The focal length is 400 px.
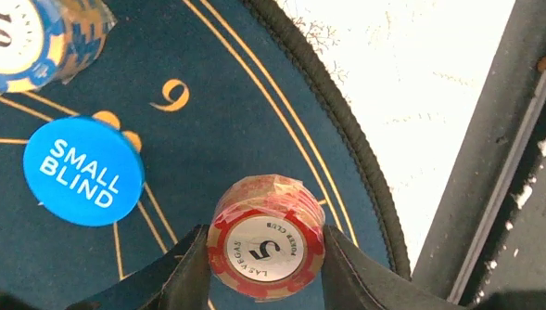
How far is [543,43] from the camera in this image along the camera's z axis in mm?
167

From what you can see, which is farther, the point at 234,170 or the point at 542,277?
the point at 542,277

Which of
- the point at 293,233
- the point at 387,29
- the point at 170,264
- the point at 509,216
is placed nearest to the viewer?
the point at 170,264

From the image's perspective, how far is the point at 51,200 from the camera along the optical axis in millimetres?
175

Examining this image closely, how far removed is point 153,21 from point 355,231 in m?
0.124

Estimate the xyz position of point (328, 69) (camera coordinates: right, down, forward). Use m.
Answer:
(0.023, -0.034, 0.163)

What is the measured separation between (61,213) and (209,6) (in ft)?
0.364

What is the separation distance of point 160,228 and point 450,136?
138 mm

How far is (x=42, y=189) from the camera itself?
0.567ft

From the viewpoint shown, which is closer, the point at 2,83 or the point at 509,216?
the point at 2,83

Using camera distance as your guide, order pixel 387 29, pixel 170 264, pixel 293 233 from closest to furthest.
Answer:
pixel 170 264 → pixel 293 233 → pixel 387 29

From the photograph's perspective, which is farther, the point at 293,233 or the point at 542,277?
the point at 542,277

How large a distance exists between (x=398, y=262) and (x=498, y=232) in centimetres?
5.3

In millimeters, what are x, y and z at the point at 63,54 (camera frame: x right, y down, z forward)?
(-66, -31, 126)

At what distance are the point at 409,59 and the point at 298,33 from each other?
0.153ft

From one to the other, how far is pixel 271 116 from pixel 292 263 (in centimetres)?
6.2

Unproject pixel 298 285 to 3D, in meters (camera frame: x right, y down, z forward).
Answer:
(0.009, 0.045, 0.135)

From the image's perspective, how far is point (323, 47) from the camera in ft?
0.527

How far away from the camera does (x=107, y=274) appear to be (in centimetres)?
19.5

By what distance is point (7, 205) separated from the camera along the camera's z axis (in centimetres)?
18.2

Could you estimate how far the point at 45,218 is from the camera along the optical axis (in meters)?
0.184

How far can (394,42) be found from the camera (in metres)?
0.160

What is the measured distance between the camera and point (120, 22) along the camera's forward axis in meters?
0.154
